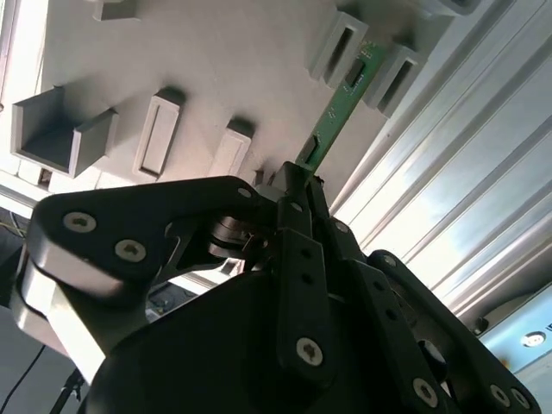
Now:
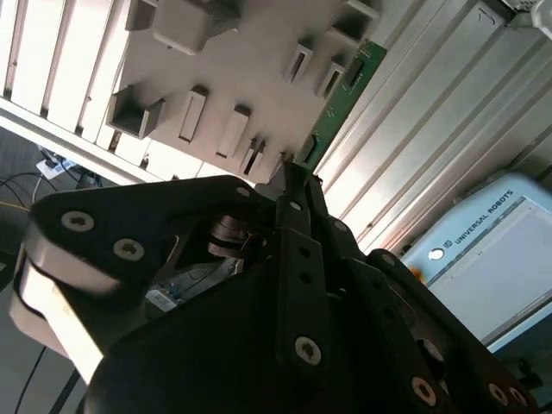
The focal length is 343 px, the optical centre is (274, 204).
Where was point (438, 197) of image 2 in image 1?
[534, 252]
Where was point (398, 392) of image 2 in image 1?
on the gripper
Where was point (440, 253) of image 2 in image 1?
[538, 338]
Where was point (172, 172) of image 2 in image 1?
hidden
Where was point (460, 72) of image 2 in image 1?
out of view
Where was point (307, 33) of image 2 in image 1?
out of view
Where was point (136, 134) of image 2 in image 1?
[64, 169]
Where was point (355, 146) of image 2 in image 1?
[417, 180]
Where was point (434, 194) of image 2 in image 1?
[528, 248]
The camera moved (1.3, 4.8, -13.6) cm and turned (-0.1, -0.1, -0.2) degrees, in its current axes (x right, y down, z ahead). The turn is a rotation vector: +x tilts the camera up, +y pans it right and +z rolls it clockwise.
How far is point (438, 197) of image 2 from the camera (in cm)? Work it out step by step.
Match in image 1: (534, 252)
Lens distortion: small
With the camera's turn undone = (534, 252) rotated by (0.1, 0.1, 0.2) degrees = (535, 252)
Disparity in x = 535 − 438 = 97 px
Pixels from centre = 535 − 274 = 261 px
Depth = (focal length × move right − pixels from centre × move ahead) ÷ disparity = (343 × 1.3 − 261 × (-13.6)) ÷ 97 = (445.9 − (-3549.6)) ÷ 97 = 3995.5 ÷ 97 = 41.2 cm
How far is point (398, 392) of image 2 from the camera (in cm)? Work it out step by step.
Match in image 1: it moves with the camera, so can't triangulate
Depth by eye ≈ 6.5 cm
